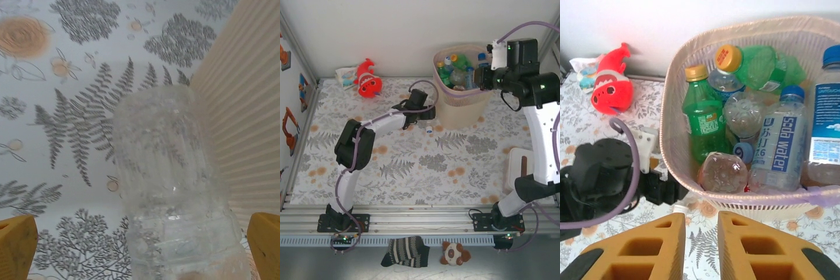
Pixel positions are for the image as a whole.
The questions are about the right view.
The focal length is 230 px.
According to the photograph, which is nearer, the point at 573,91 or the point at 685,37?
the point at 685,37

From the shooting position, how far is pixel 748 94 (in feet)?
1.043

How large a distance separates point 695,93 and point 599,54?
0.628 m

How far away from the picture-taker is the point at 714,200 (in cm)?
23.1

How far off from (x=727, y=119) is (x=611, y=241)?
273 mm

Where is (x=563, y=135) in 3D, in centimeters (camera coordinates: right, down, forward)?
(-42.1, -1.5, 70.3)

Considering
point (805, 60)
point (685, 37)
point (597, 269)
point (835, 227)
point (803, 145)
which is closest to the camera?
point (597, 269)

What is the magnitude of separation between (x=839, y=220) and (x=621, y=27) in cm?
71.8

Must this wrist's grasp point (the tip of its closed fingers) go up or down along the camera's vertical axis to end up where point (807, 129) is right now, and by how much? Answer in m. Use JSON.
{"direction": "up", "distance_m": 0.046}

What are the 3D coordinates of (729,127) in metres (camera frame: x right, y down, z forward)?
(0.044, -0.018, 0.353)

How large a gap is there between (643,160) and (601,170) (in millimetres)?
108

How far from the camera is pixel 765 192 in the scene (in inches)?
9.90

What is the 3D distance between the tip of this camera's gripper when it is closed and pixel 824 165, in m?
0.208

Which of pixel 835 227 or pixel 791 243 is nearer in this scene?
pixel 791 243

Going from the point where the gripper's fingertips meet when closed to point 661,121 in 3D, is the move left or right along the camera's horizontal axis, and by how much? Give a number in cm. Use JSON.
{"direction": "left", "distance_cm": 4.6}

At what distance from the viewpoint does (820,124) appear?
0.256 meters

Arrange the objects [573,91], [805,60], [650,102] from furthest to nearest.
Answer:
[573,91] → [650,102] → [805,60]

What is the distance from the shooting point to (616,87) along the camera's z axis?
62.3 cm

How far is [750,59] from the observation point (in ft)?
0.918

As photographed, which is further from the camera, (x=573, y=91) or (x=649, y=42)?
(x=573, y=91)

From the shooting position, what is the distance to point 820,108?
259mm

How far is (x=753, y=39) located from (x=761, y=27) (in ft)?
0.066

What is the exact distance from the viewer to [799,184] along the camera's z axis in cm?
25.8

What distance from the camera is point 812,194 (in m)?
0.201

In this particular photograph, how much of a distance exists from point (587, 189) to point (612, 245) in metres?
0.255

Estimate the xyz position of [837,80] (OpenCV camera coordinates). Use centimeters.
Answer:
(15.5, -6.7, 25.7)

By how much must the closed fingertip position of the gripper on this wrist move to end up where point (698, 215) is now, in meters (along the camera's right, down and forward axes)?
(-0.004, 0.135, 0.415)
